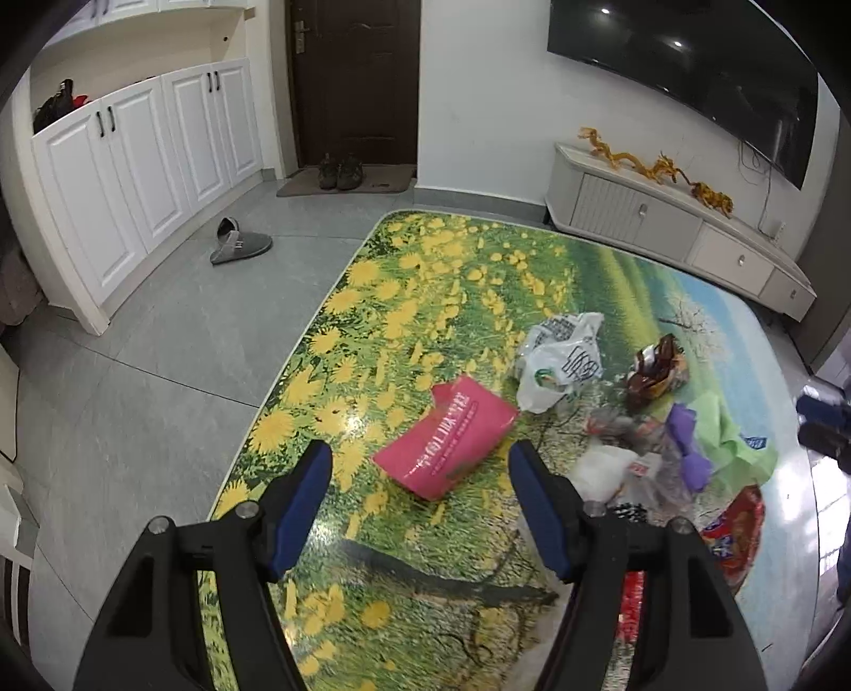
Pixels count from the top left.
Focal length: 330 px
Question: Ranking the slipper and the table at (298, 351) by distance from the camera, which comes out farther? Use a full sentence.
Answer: Between the table and the slipper, the one that lies farther from the camera is the slipper.

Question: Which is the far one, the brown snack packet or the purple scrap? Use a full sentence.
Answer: Of the brown snack packet and the purple scrap, the more distant from the viewpoint is the brown snack packet.

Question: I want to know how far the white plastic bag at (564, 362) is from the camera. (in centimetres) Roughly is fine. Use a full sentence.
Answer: The camera sees the white plastic bag at (564, 362) at a depth of 18 cm.

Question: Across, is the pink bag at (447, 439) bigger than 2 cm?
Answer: Yes.

